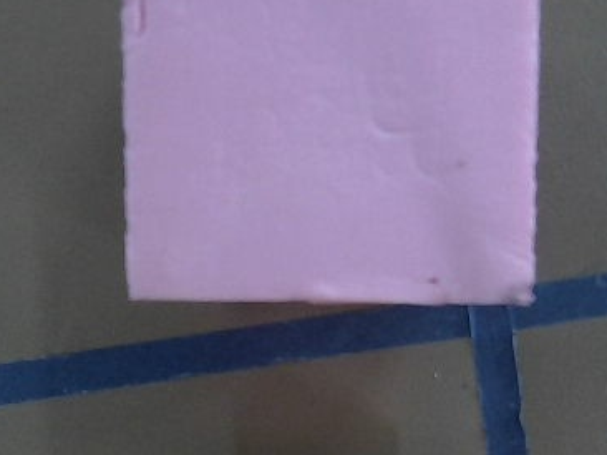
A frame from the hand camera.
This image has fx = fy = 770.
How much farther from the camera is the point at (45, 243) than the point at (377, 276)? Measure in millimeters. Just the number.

55

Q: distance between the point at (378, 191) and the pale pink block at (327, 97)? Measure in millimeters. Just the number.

16

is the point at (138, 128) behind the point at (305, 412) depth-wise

no

